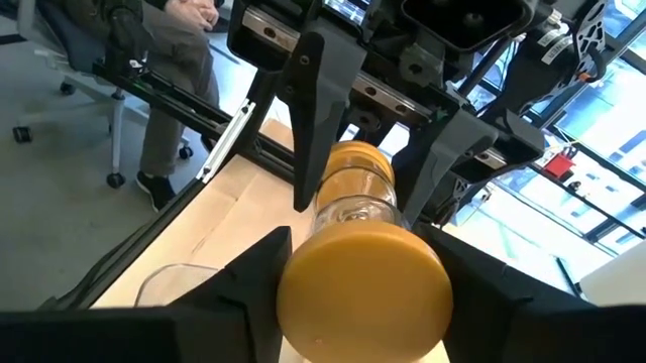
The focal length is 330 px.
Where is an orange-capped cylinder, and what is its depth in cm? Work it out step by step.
Pixel: (364, 303)
Endpoints: (294, 252), (433, 252)
Size in pixels = 433 - 294 = 139 px
Physical size ≈ 3.2 cm
Depth = focal length * physical size / size in pixels = 330 * 3.2 / 139 = 7.6 cm
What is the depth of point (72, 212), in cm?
123.3
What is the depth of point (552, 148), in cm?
205.9
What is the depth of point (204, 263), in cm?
41.1
